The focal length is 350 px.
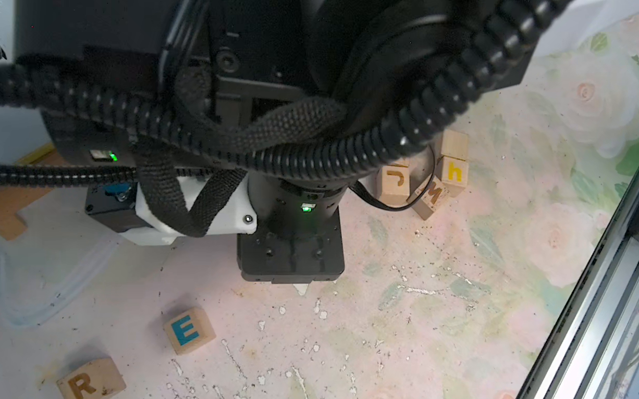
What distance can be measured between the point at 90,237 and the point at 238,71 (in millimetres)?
314

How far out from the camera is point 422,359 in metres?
0.33

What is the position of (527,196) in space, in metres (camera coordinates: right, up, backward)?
(0.245, 0.003, -0.386)

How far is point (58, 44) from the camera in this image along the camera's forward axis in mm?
107

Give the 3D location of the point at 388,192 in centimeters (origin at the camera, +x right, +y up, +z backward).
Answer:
(7.1, 0.4, -35.1)

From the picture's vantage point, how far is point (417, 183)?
0.39 metres

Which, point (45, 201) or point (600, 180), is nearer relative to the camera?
point (45, 201)

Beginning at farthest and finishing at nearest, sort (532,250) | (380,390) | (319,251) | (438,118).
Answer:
(532,250) → (380,390) → (319,251) → (438,118)

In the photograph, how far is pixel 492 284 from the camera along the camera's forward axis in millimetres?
354

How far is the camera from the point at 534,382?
324mm

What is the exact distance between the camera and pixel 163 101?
0.11 metres

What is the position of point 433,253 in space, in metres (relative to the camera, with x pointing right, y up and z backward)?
(0.125, -0.056, -0.362)

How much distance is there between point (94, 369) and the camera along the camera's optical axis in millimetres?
299

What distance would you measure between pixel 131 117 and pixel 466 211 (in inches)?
13.70

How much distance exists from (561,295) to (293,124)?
392 mm

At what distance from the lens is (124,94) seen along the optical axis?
0.11m

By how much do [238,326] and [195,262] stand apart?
2.80 inches

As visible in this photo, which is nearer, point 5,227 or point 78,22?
point 78,22

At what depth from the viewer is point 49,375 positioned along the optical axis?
32.3cm

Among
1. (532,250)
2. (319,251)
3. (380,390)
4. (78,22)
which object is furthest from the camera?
(532,250)

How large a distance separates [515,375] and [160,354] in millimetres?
352

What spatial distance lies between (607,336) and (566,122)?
0.25m

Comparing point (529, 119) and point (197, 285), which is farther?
point (529, 119)
